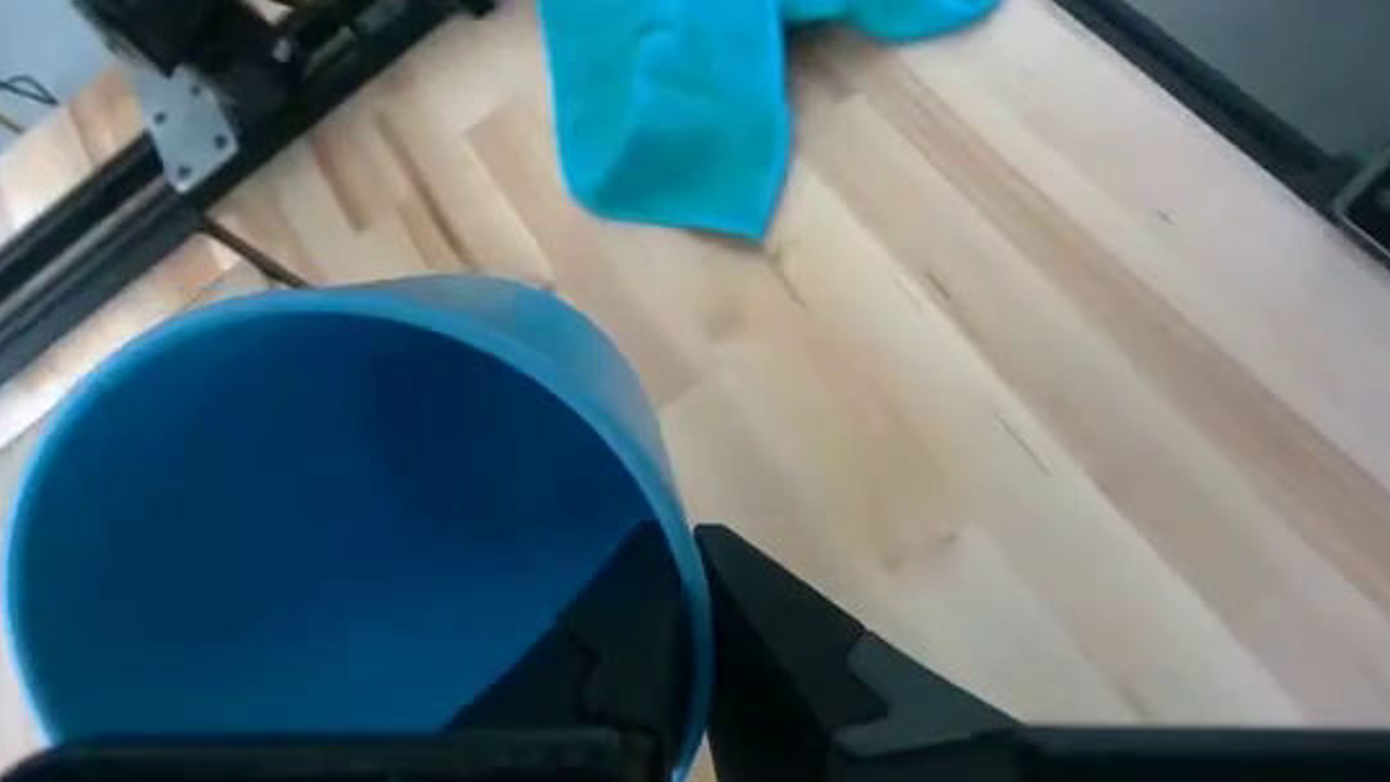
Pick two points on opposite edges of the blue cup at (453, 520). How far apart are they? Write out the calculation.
True size ≈ 7.1 cm
Endpoints: (21, 491), (690, 536)
Size in the image = √((690 − 21)² + (536 − 491)²) = 671 px
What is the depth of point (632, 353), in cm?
42.1
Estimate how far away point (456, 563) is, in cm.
16.1
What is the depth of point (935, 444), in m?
0.36
